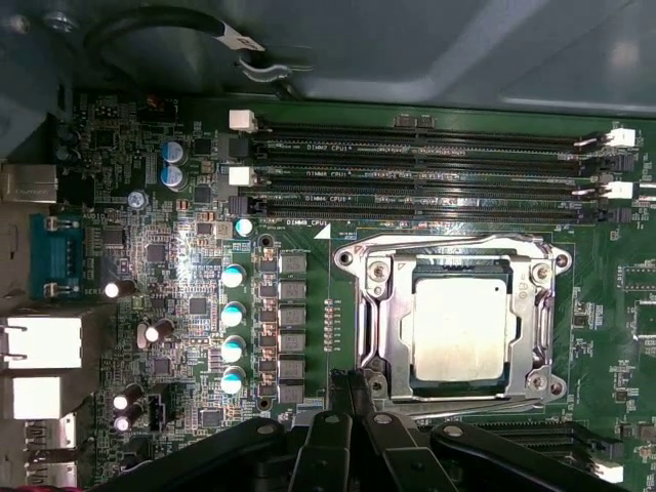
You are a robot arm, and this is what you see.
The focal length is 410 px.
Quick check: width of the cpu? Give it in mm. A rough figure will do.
40 mm.

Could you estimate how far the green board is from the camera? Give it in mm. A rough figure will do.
163 mm.

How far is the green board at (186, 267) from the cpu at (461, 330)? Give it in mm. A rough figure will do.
115 mm.

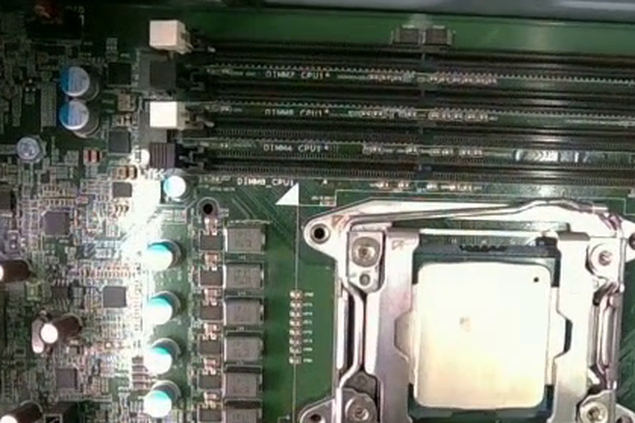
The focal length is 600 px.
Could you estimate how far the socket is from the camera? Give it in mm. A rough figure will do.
175 mm.

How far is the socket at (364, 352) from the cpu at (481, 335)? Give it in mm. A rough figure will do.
34 mm.

